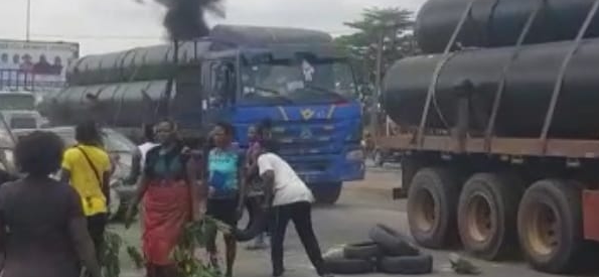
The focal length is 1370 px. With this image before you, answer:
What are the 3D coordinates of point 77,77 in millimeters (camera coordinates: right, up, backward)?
(-5694, 1572, -35102)

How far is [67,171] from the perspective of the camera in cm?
1105

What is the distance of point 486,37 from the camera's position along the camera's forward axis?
1567 cm

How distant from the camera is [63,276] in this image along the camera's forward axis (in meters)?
6.78

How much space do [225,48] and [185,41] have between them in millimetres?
3663

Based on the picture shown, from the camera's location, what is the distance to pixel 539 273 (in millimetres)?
14068

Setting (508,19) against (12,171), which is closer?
(12,171)

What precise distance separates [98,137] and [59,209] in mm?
4470

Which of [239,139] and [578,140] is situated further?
[239,139]

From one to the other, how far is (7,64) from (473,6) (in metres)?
49.8

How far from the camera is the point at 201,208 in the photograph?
1270cm

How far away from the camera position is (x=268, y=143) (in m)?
14.8

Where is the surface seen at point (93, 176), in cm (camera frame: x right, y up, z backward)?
(-168, -31, -1112)

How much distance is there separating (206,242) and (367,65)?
34.4 metres

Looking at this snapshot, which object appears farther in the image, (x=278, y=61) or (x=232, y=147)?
(x=278, y=61)

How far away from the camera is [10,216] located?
22.3 ft

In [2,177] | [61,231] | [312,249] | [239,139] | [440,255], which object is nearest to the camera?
[61,231]

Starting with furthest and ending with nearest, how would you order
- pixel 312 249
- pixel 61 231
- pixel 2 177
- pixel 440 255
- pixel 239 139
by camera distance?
pixel 239 139
pixel 440 255
pixel 312 249
pixel 2 177
pixel 61 231

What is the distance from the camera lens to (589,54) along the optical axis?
13241 millimetres

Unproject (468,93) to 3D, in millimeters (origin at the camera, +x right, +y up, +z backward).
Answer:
(1871, 501, -15278)

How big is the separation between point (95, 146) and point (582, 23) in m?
5.44

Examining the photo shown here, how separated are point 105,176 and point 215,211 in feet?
7.18

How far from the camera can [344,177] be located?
2286 cm
